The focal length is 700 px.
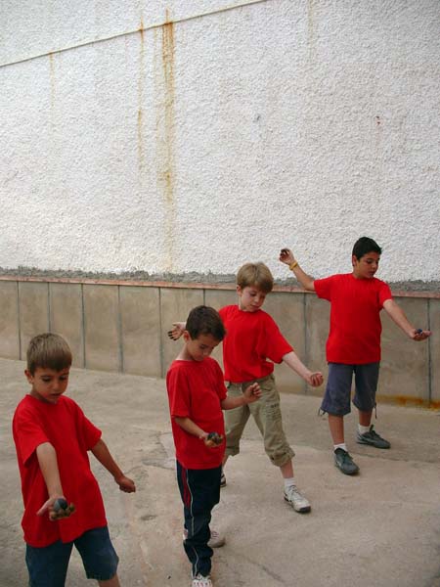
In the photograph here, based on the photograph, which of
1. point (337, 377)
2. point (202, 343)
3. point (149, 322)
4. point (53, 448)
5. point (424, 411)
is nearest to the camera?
point (53, 448)

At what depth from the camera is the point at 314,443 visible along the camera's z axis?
14.9 feet

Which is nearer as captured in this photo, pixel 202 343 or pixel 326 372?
pixel 202 343

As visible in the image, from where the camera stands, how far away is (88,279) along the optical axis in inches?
261

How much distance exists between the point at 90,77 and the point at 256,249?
93.6 inches

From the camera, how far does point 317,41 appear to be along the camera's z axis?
17.4 feet

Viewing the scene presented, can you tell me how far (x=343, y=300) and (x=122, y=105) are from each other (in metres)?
3.21

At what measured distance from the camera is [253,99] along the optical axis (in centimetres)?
562

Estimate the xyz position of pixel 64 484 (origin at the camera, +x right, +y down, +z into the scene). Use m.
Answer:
(-0.51, 0.63, 2.32)

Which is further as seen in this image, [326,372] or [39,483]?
[326,372]

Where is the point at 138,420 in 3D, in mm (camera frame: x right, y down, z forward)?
(-597, 926, 5148)

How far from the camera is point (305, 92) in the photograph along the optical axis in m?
5.38

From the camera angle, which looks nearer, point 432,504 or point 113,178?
point 432,504

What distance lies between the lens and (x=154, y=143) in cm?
618

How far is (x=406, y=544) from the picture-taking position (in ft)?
9.96

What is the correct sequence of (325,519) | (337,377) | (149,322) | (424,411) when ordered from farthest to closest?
(149,322) → (424,411) → (337,377) → (325,519)

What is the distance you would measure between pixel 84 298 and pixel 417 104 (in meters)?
3.44

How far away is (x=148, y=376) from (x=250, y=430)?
67.2 inches

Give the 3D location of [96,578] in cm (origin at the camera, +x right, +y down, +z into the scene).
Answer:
(-42, 97, 240)

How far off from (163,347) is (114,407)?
0.87 meters

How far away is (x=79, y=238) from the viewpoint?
6.68 meters

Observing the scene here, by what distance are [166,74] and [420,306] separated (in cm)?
294

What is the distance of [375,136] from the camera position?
511 cm
